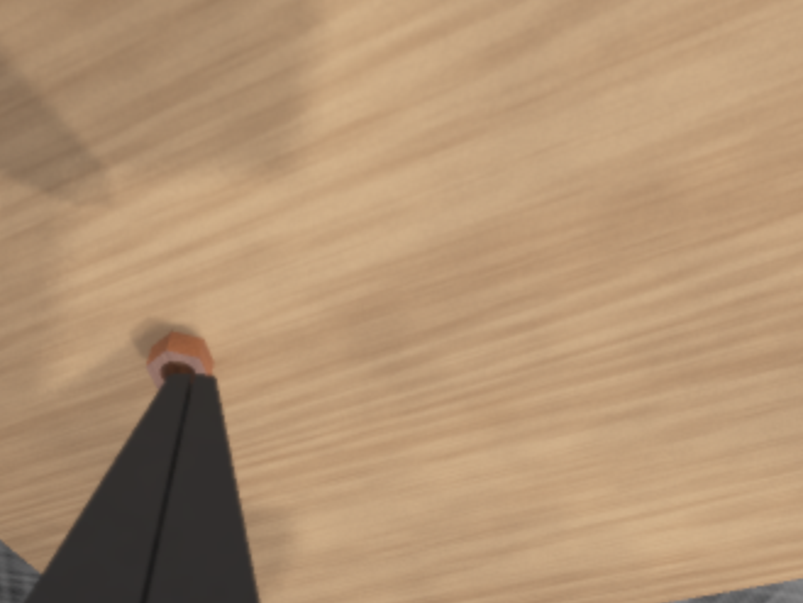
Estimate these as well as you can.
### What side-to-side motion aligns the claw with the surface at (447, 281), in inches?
right 1.9 in

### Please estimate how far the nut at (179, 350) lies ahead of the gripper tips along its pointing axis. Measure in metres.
0.027 m

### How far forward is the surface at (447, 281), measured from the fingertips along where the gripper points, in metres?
0.032 m

